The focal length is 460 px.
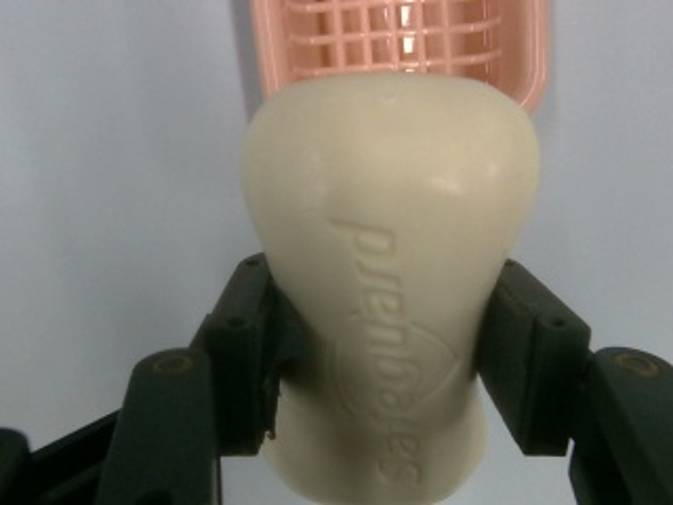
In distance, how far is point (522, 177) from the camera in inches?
3.08

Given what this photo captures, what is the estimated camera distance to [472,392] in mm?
92

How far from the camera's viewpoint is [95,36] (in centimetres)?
15.3

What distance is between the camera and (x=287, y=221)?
78 mm

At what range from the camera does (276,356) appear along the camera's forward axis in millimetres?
84

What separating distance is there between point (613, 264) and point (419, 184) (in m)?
0.15

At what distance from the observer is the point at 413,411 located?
3.38 inches

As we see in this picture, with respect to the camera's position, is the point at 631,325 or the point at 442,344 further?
the point at 631,325

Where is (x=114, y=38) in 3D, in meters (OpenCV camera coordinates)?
(-0.076, -0.073, 0.154)

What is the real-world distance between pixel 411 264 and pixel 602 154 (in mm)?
143

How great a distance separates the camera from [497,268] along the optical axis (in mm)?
85

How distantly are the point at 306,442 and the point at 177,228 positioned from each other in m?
0.10

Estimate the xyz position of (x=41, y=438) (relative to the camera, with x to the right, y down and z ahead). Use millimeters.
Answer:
(-117, 74, 178)

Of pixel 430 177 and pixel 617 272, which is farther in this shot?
pixel 617 272

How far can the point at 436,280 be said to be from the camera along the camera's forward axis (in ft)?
0.26

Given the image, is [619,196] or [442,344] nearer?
[442,344]

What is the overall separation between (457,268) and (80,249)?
14.4cm

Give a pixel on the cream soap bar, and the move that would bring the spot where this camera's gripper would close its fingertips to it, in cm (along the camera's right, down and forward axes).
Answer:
(392, 253), offset (0.2, -0.6, -3.7)
